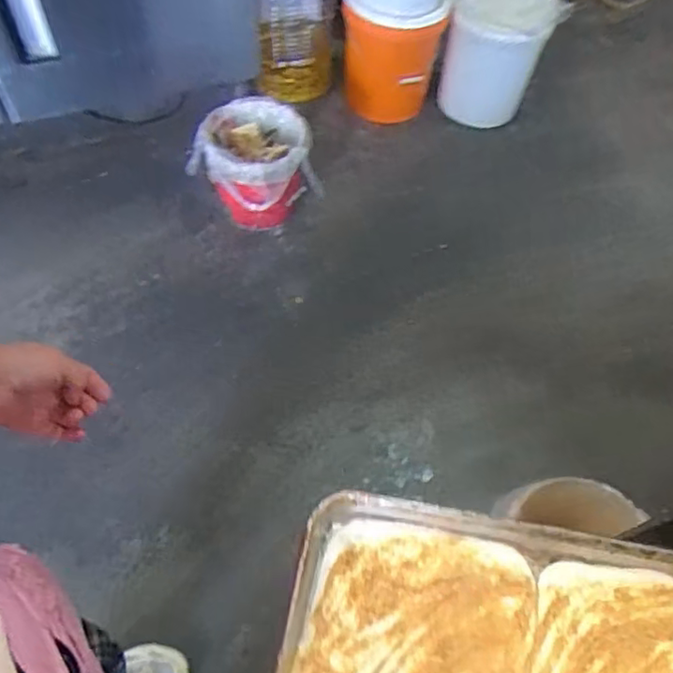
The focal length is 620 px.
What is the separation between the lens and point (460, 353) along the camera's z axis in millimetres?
1633

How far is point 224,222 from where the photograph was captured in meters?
1.755

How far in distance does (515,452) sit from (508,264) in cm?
66.8

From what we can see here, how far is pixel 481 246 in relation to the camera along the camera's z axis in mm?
1894

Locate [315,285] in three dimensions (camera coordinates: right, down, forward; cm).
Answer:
(-5.7, -13.9, 168.3)

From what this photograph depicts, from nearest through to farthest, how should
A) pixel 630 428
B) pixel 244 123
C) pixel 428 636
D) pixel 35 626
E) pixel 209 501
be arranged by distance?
1. pixel 35 626
2. pixel 428 636
3. pixel 209 501
4. pixel 630 428
5. pixel 244 123

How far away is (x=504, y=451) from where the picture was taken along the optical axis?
142.0cm

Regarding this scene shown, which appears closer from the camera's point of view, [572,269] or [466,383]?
[466,383]

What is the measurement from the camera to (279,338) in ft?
5.248

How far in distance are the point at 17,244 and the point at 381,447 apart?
3.772ft

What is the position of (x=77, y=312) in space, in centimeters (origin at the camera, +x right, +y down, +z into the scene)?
(-66.6, -6.1, 159.2)

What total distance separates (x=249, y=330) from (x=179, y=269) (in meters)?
0.272

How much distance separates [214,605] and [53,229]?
3.664 ft

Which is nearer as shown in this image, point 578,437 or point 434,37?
point 578,437

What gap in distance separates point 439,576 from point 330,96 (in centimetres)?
176.5

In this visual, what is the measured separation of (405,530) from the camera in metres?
0.548

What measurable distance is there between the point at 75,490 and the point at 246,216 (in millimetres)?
846

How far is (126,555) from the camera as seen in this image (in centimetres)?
126.7

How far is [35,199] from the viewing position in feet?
5.842

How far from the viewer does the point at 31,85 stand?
160.0 cm

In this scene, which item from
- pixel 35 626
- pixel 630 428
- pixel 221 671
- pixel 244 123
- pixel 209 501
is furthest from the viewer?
pixel 244 123

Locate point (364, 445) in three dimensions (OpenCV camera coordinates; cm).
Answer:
(6.4, 25.3, 143.8)

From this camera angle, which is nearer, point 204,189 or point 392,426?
point 392,426
